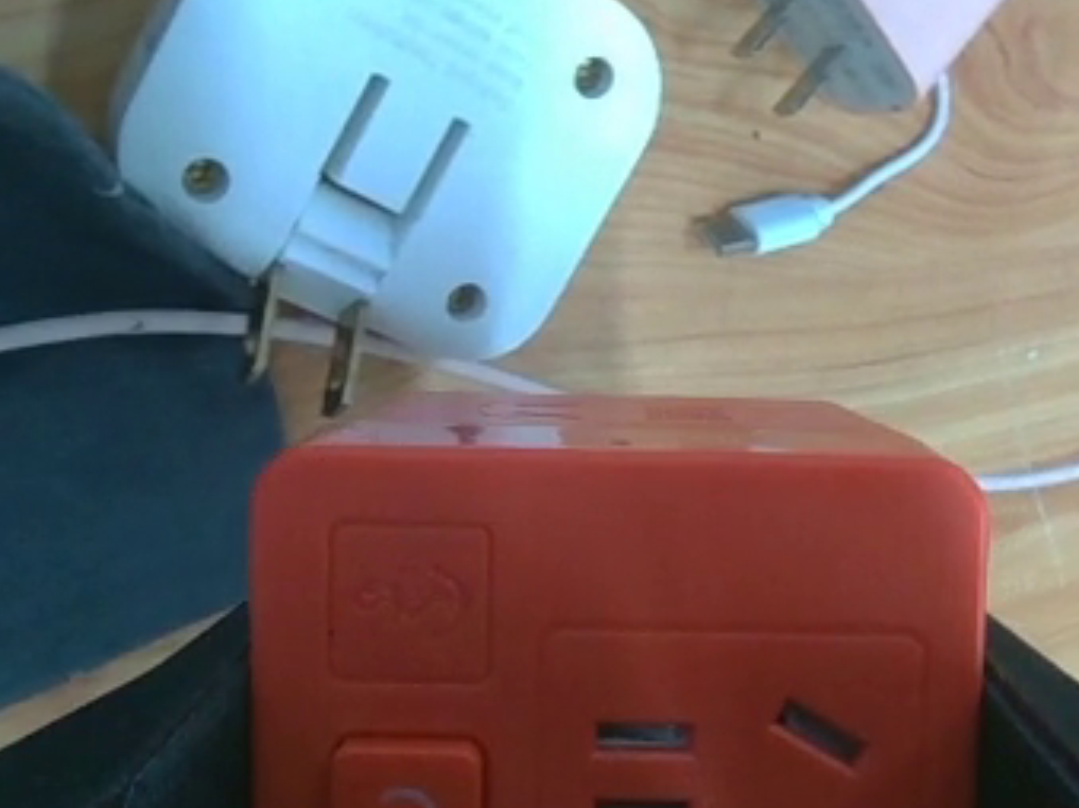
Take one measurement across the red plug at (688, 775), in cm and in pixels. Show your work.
Physical size ≈ 5.7 cm
Edges: (255, 768), (971, 781)
Size in pixels = sqrt((971 - 255)^2 + (781 - 768)^2) = 716 px
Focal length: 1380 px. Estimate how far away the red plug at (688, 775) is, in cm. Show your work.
Distance from the camera = focal length * physical size / size in pixels = 1380 * 5.7 / 716 = 11.0 cm
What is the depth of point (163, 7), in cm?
16.7
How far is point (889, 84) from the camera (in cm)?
23.1
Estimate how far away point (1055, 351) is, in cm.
29.1
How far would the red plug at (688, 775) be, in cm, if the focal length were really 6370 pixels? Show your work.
Distance from the camera = focal length * physical size / size in pixels = 6370 * 5.7 / 716 = 50.7 cm
